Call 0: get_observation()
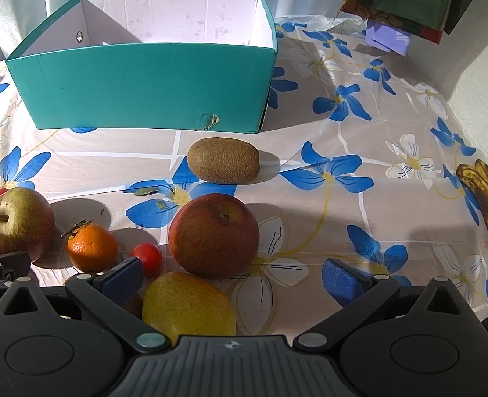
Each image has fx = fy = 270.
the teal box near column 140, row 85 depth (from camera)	0.23 m
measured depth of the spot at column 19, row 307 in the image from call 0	0.06 m
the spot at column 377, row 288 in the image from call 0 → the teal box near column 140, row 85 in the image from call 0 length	0.25 m
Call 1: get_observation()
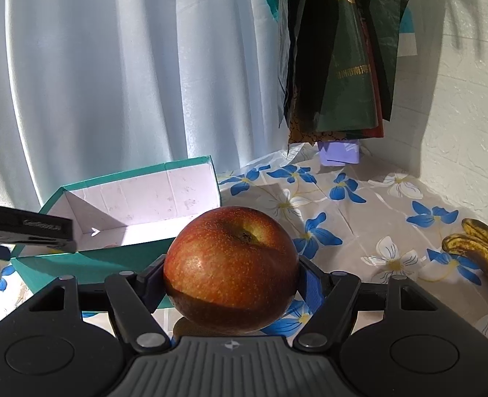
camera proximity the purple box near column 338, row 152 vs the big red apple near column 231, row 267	the big red apple
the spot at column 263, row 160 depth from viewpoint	0.64 m
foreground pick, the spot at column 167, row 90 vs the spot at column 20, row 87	the spot at column 20, row 87
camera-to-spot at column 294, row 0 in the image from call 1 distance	0.28 m
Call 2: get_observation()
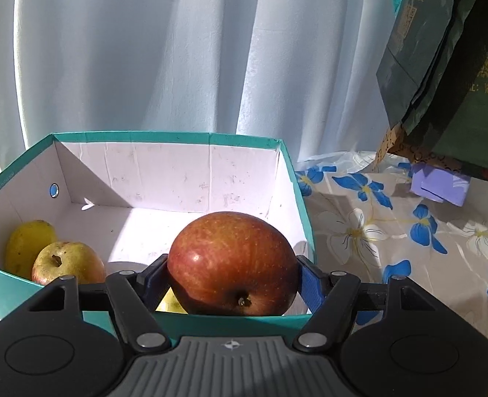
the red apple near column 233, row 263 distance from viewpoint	0.11 m
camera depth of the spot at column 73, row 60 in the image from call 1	0.38 m
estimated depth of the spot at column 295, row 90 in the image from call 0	0.36 m
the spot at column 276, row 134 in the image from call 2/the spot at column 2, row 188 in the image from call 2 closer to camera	the spot at column 2, row 188 in the image from call 2
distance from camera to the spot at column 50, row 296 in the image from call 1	0.07 m
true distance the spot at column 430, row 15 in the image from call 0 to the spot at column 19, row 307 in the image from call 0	0.45 m
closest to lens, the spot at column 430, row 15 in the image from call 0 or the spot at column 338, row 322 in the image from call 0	the spot at column 338, row 322 in the image from call 0
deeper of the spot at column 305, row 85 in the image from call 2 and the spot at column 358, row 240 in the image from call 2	the spot at column 305, row 85 in the image from call 2
